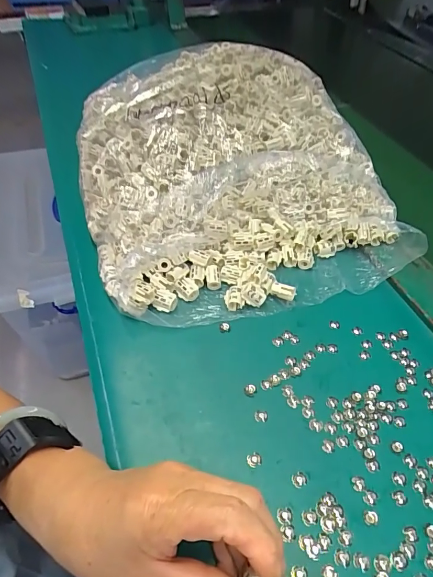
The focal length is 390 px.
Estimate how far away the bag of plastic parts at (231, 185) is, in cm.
45.2
